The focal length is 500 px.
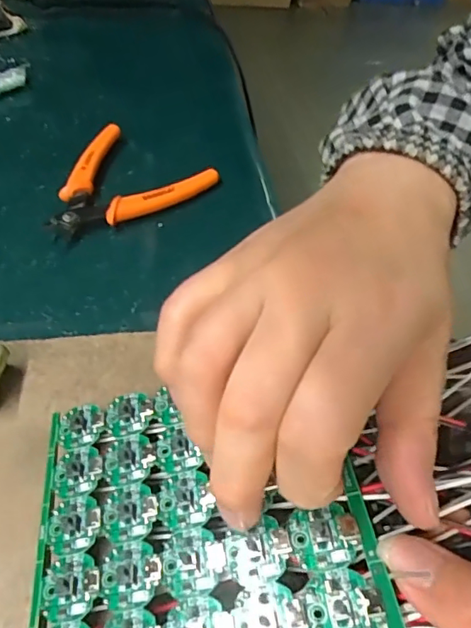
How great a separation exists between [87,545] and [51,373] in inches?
3.50

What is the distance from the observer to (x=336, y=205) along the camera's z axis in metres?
0.19

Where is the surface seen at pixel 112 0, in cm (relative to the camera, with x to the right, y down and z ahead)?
(-12.8, -32.4, 52.0)

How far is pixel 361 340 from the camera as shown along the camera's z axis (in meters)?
0.15

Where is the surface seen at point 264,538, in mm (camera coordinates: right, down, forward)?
(9, 75, 168)

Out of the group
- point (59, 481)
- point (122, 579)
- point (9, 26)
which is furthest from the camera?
point (9, 26)

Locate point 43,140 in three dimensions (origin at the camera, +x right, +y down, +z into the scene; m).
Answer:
(-0.146, -0.131, 0.375)

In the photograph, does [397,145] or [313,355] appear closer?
[313,355]

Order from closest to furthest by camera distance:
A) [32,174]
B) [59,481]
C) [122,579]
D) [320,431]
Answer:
[320,431] → [122,579] → [59,481] → [32,174]

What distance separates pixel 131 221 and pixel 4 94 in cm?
19.6

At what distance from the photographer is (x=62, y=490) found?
0.645 ft

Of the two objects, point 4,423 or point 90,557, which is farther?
point 4,423

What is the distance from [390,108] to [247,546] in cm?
20.2

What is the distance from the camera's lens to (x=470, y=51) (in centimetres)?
30.0

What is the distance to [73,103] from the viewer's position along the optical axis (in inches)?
16.28

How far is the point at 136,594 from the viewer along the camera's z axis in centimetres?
16.5

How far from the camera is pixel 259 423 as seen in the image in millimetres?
141

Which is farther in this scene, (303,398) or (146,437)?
(146,437)

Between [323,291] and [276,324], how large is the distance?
18 mm

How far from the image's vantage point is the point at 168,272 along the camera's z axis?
29.3 centimetres

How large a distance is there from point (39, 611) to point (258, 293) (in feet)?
0.44

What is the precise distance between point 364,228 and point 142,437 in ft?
0.39

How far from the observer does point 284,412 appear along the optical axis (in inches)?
5.56
